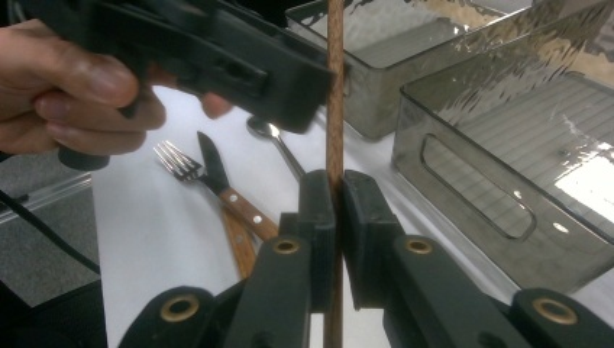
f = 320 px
the spot at pixel (135, 205) or the spot at pixel (255, 50) nearer camera = the spot at pixel (255, 50)
true distance the spot at pixel (135, 205) to the wooden chopstick @ (333, 109) = 0.23 m
the wooden chopstick @ (333, 109) depth estimate = 0.10 m
the spot at pixel (584, 276) camera range = 0.16 m
